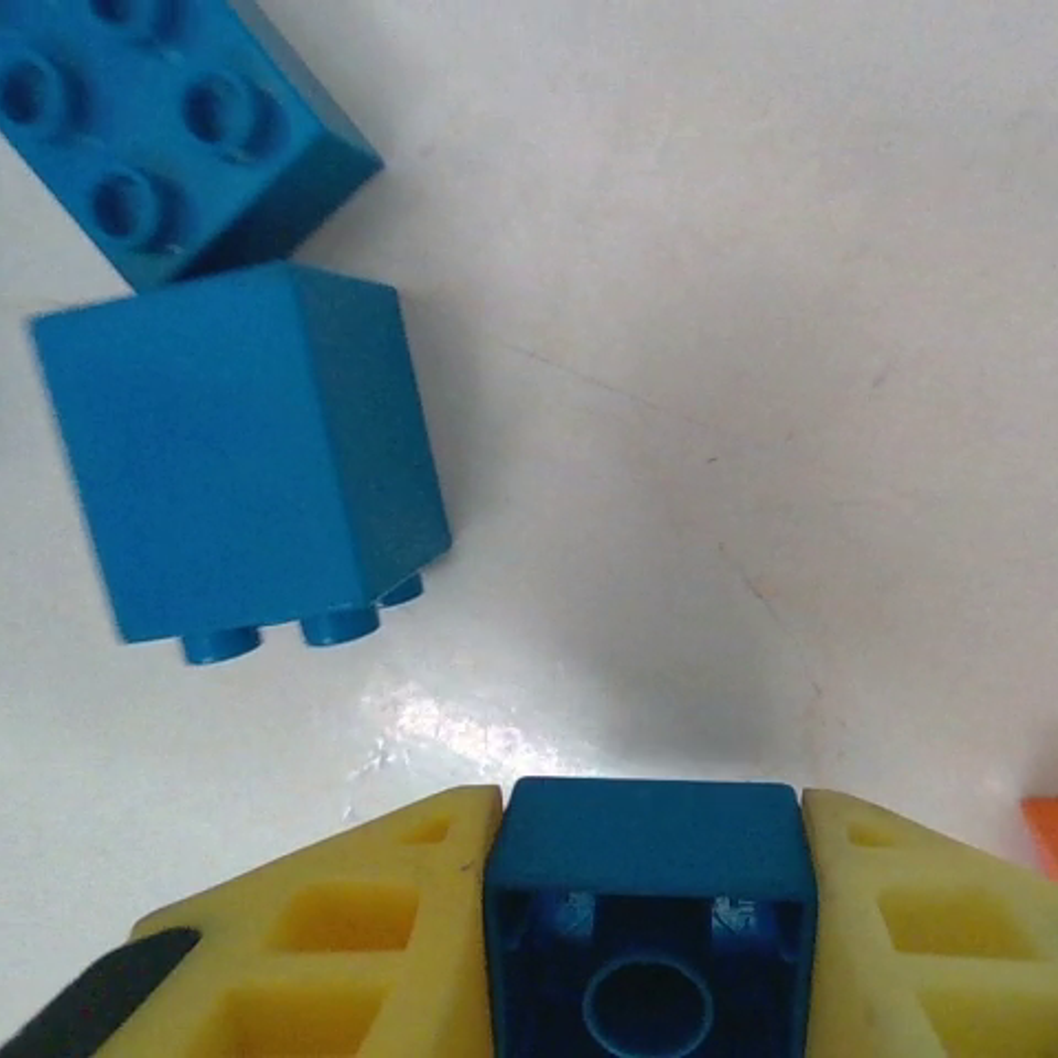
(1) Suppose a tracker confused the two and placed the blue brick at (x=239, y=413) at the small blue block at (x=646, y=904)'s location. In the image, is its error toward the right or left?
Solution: right
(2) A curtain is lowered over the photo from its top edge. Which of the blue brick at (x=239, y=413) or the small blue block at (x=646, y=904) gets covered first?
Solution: the blue brick
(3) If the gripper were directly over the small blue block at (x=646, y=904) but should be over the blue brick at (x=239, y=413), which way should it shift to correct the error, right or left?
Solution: left
